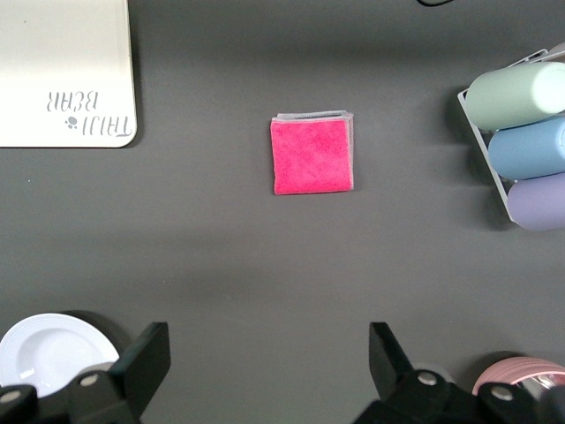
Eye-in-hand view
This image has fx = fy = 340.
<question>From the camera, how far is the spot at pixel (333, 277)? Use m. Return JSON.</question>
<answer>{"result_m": 0.569}</answer>
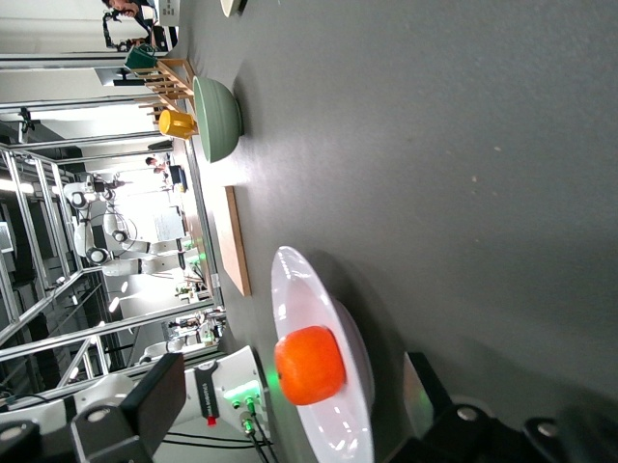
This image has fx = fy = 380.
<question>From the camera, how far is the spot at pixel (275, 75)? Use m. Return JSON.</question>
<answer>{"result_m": 0.383}</answer>
